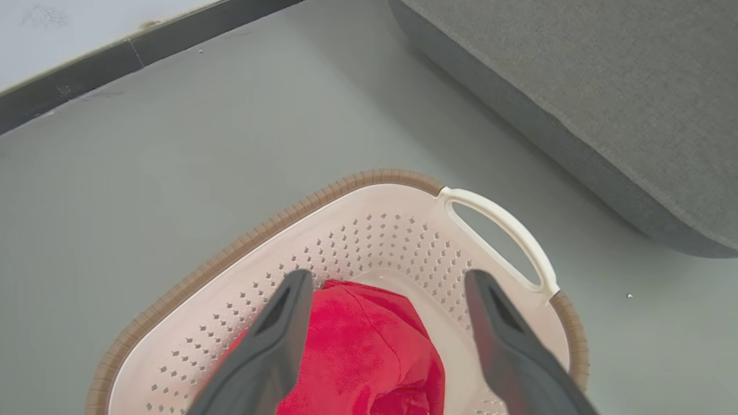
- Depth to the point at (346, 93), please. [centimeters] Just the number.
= 63.7
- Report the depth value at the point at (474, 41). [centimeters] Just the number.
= 46.9
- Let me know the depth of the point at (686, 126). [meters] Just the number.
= 0.314
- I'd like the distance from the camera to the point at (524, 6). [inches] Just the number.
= 15.4
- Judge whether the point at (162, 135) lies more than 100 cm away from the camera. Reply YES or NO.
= NO
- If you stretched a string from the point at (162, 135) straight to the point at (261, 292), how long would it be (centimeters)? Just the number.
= 35.2
